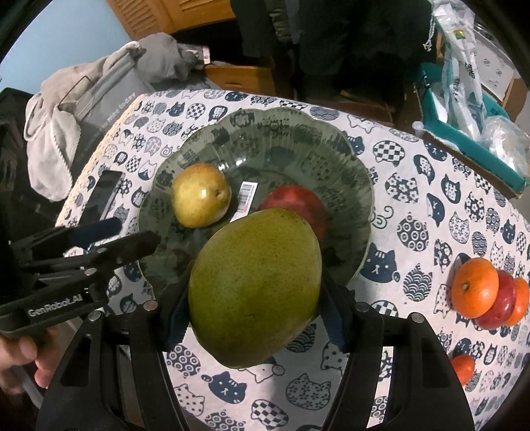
Checking the yellow pear at [200, 196] against the barcode sticker at [247, 196], the farther from the camera turns out to be the barcode sticker.
Relative to the camera, the big green mango at [255, 285] sits at a depth of 0.070 m.
Looking through the camera, the dark green patterned plate at [282, 133] is about 0.250 m away.
Width-wise, the yellow pear at [200, 196] comes in at 0.063 m.
